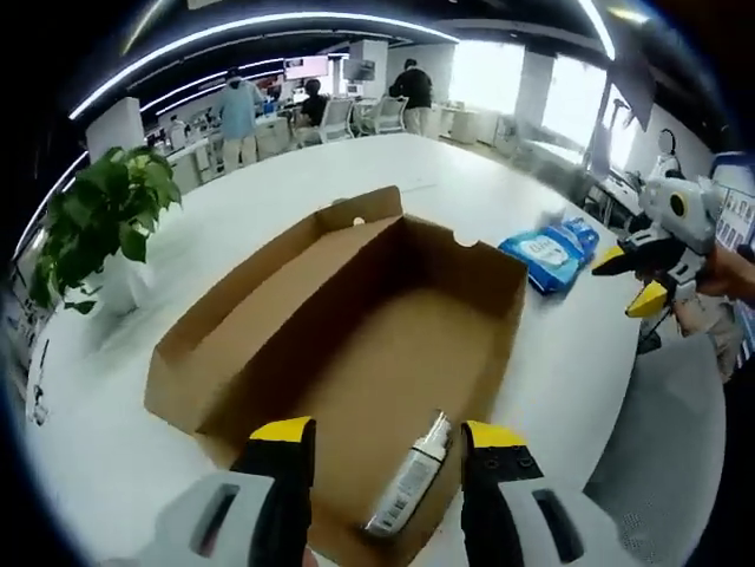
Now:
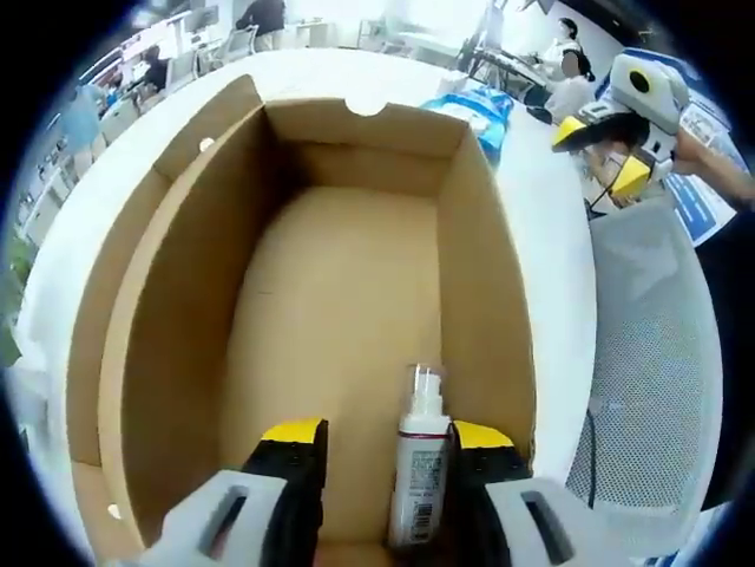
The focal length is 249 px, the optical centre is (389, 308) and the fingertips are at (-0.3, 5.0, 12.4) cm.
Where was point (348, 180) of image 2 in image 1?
[447, 285]
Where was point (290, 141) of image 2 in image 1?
[415, 245]
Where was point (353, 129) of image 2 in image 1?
[454, 252]
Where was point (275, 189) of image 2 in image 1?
[396, 274]
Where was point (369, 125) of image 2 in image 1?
[465, 253]
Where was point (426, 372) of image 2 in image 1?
[444, 418]
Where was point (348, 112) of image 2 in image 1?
[453, 241]
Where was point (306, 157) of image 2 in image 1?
[422, 260]
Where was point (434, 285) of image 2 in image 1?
[472, 383]
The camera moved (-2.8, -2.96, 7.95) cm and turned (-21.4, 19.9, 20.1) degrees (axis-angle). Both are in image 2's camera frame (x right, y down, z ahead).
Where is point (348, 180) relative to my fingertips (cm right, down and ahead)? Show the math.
In image 1: (447, 285)
Lens distortion: too large to triangulate
Depth by eye ≈ 19.5 cm
Right of the camera ≈ -3.6 cm
Down from the camera ≈ -11.2 cm
Offset = (right, down, depth) - fingertips = (-3.6, -11.2, 19.5) - (-0.3, 5.0, 12.4) = (-3.3, -16.2, 7.1) cm
Would closing now pinch that exact spot? no
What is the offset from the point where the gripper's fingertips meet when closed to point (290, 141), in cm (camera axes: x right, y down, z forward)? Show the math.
In image 1: (415, 245)
Lens distortion: too large to triangulate
Depth by eye ≈ 14.9 cm
Right of the camera ≈ -7.6 cm
Down from the camera ≈ -12.8 cm
Offset = (right, down, depth) - fingertips = (-7.6, -12.8, 14.9) - (-0.3, 5.0, 12.4) = (-7.3, -17.8, 2.5) cm
Would closing now pinch that exact spot? no
